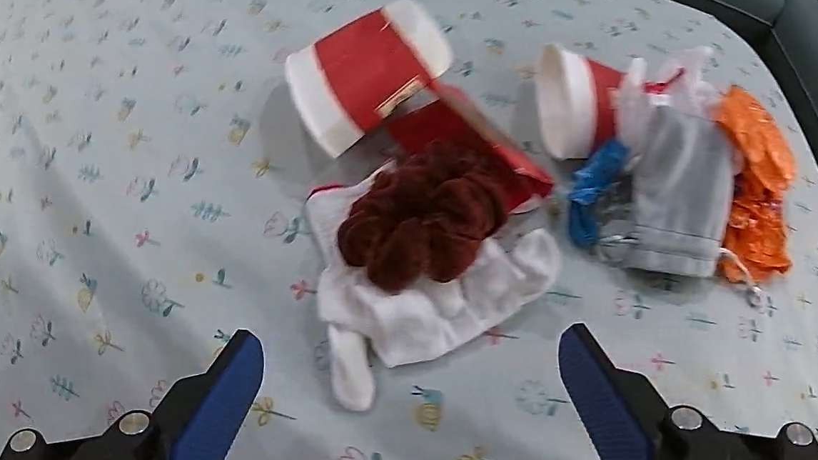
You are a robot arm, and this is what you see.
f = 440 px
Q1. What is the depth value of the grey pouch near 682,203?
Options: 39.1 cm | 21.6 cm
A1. 21.6 cm

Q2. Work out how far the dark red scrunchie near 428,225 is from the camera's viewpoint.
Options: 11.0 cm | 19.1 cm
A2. 19.1 cm

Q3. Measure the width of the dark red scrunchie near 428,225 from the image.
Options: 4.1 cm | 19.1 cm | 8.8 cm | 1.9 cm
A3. 8.8 cm

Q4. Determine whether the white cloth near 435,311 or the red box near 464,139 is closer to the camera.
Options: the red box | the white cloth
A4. the white cloth

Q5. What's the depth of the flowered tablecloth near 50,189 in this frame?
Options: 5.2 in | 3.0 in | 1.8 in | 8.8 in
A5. 8.8 in

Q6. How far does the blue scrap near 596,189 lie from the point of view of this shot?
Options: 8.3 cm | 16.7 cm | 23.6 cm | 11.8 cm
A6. 23.6 cm

